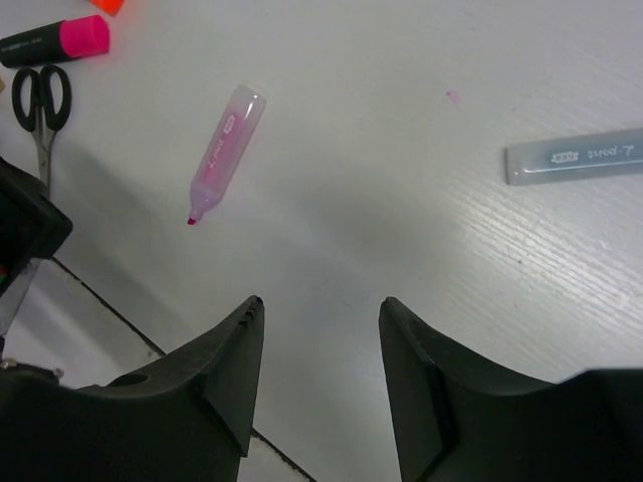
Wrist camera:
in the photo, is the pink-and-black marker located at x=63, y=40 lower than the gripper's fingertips No.
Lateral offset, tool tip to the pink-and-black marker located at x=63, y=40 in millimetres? 196 mm to the left, more or less.
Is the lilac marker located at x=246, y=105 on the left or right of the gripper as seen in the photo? Left, that's it.
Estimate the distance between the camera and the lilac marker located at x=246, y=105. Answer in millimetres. Looks like 267 mm.
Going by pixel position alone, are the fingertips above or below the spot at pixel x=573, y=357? The fingertips appear above the spot at pixel x=573, y=357 in the photo.
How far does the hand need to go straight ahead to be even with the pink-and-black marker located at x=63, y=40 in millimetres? 234 mm from the fingertips.
